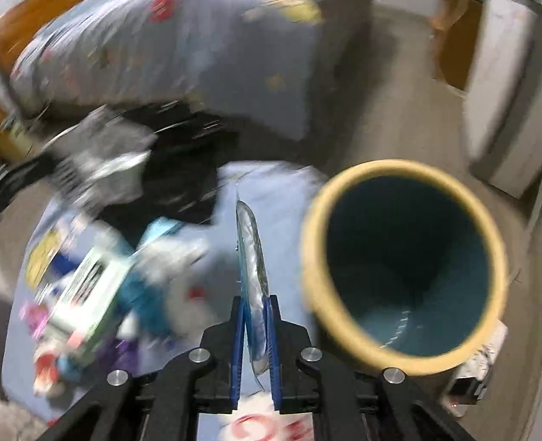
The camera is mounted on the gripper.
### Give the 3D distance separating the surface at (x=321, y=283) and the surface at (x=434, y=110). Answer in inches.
38 in.

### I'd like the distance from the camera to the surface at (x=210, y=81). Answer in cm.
48 cm.

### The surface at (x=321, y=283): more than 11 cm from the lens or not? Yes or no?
Yes.

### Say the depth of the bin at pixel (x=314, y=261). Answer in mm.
253 mm.

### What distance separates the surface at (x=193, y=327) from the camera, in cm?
25 cm.

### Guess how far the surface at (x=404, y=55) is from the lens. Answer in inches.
44 in.

